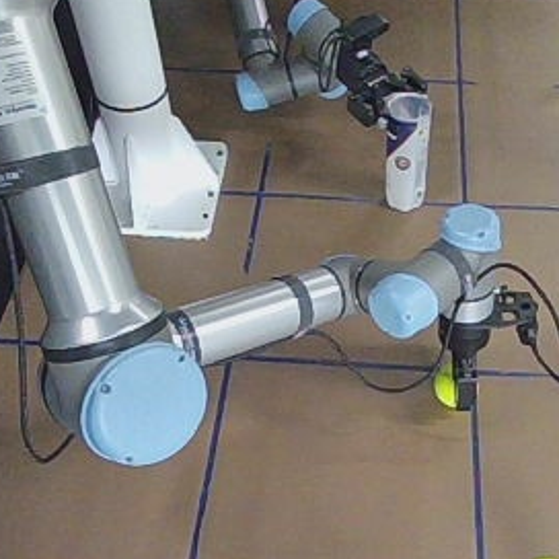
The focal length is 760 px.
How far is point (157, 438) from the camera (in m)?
0.688
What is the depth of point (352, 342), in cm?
127.1
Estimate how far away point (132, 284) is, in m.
0.679
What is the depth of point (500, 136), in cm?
159.2
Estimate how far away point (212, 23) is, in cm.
184.0
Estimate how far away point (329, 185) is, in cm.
150.4
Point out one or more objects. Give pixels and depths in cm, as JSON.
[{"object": "white tennis ball can", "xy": [407, 112], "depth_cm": 133.2}]
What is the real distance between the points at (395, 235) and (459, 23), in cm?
76.2
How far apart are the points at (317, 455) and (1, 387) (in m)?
0.516
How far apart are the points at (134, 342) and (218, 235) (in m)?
0.793
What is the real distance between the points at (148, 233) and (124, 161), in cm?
13.3
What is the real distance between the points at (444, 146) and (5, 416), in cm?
99.6
